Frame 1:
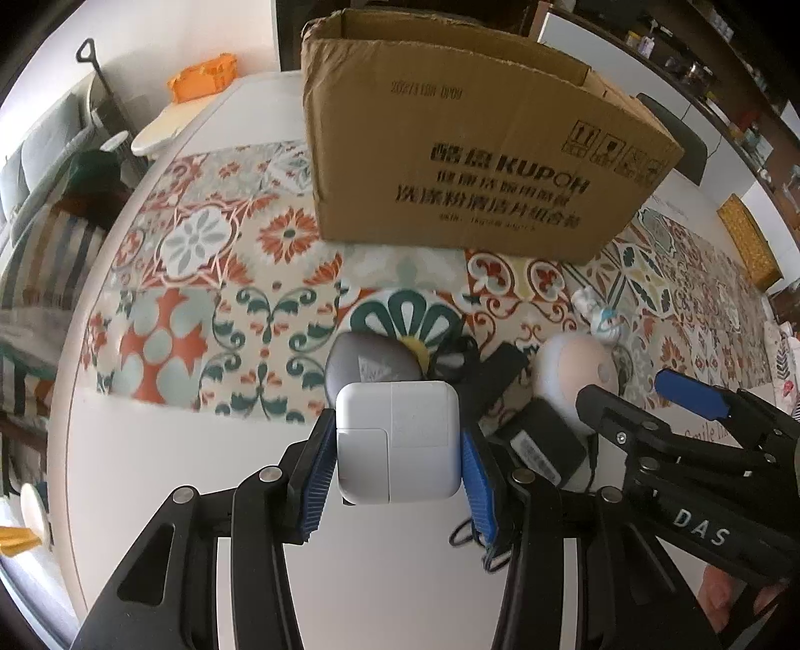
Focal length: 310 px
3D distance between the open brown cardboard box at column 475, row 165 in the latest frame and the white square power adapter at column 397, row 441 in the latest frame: 0.14 m
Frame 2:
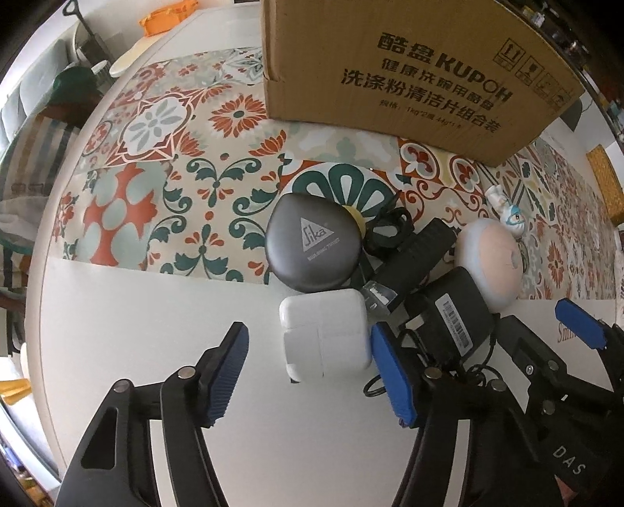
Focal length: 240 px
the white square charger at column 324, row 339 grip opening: 0.04 m
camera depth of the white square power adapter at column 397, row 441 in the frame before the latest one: 0.10 m
